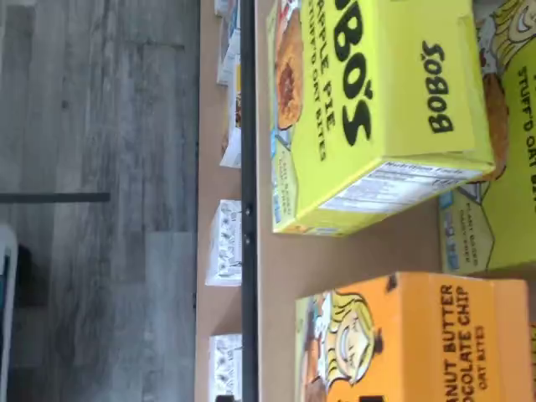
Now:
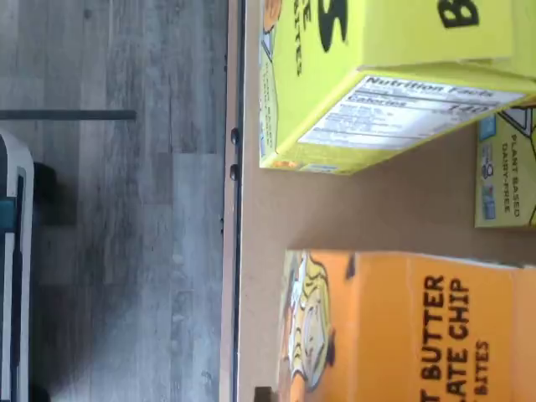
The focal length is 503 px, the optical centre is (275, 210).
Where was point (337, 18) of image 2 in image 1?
[361, 125]
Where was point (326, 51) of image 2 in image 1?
[351, 145]
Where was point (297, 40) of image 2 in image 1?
[320, 137]
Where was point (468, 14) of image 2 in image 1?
[447, 124]
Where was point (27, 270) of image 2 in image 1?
[7, 349]
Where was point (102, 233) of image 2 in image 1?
[73, 312]
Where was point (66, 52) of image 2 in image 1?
[43, 139]
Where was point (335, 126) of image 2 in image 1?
[351, 195]
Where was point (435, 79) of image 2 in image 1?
[428, 163]
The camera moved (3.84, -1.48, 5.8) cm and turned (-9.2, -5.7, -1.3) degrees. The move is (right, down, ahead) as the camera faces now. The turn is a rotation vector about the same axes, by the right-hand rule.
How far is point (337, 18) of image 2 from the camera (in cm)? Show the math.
In image 1: (361, 125)
Lens distortion: small
Without the rotation = (361, 125) rotated by (9.2, 5.7, 1.3) degrees = (421, 38)
Disparity in x = 421 − 337 = 84 px
Pixels from centre = 421 − 275 = 146 px
Depth = (focal length × move right − pixels from centre × move ahead) / disparity = (503 × 3.84 − 146 × 5.8) / 84 = (1931.52 − 846.8) / 84 = 1084.72 / 84 = 12.9 cm
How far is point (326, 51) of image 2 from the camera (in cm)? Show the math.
In image 1: (351, 145)
Lens distortion: small
Without the rotation = (351, 145) rotated by (9.2, 5.7, 1.3) degrees = (409, 60)
Disparity in x = 409 − 326 = 83 px
Pixels from centre = 409 − 275 = 134 px
Depth = (focal length × move right − pixels from centre × move ahead) / disparity = (503 × 3.84 − 134 × 5.8) / 83 = (1931.52 − 777.2) / 83 = 1154.32 / 83 = 13.9 cm
